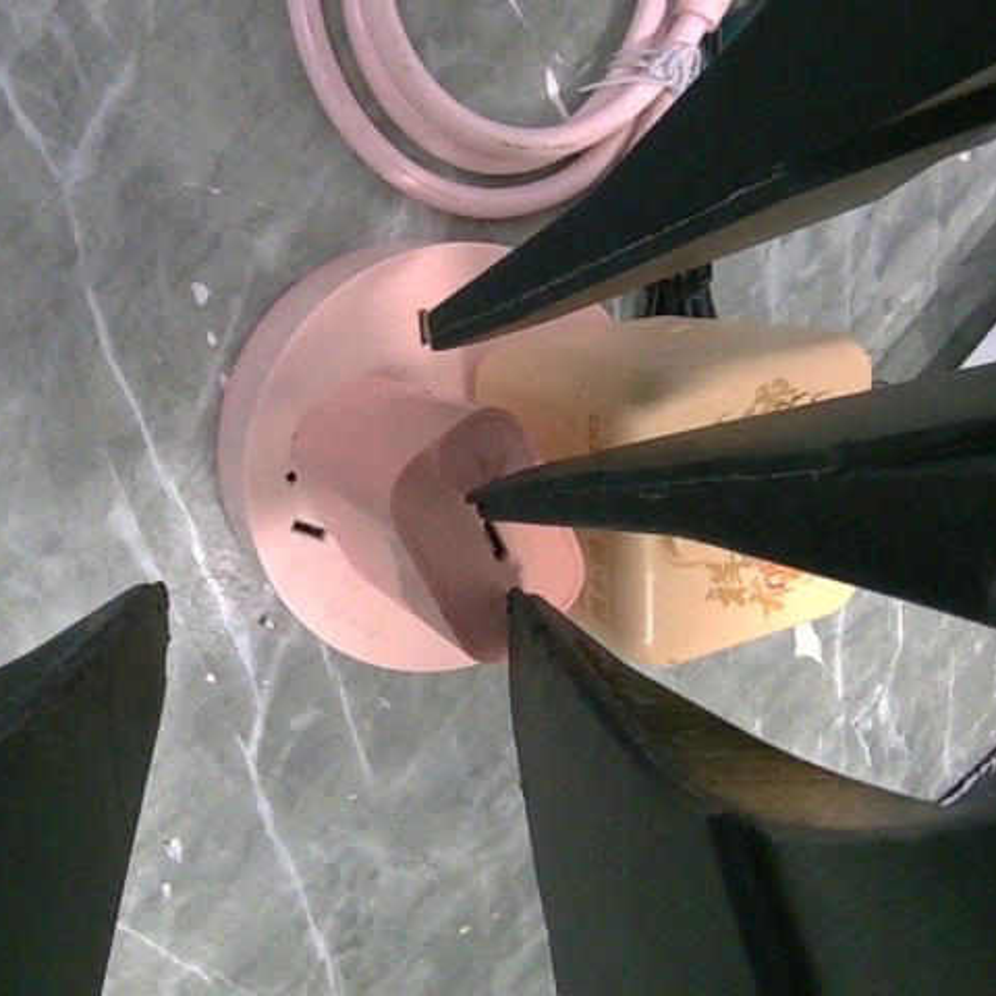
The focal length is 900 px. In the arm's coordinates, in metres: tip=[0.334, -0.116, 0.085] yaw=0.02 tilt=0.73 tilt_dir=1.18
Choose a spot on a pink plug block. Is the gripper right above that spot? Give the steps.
Pink plug block: at (395, 451)
Where the gripper would land: (268, 536)
Offset right in the image: about 0.010 m
Offset up in the image: about 0.027 m
Image right, in the arm's axes = (cos(yaw), sin(yaw)) = (cos(0.02), sin(0.02)) = (1.000, 0.020)
Image up, in the arm's axes = (-sin(yaw), cos(yaw)) = (-0.020, 1.000)
Move = offset right * image right + offset up * image up = 0.010 * (1.000, 0.020) + 0.027 * (-0.020, 1.000) = (0.009, 0.027) m
New position = tip + move = (0.334, -0.116) + (0.009, 0.027) = (0.343, -0.089) m
Length of the move = sqrt(0.009^2 + 0.027^2) = 0.028 m
Lined up (within 0.02 m)? 0.028 >= 0.02, so no
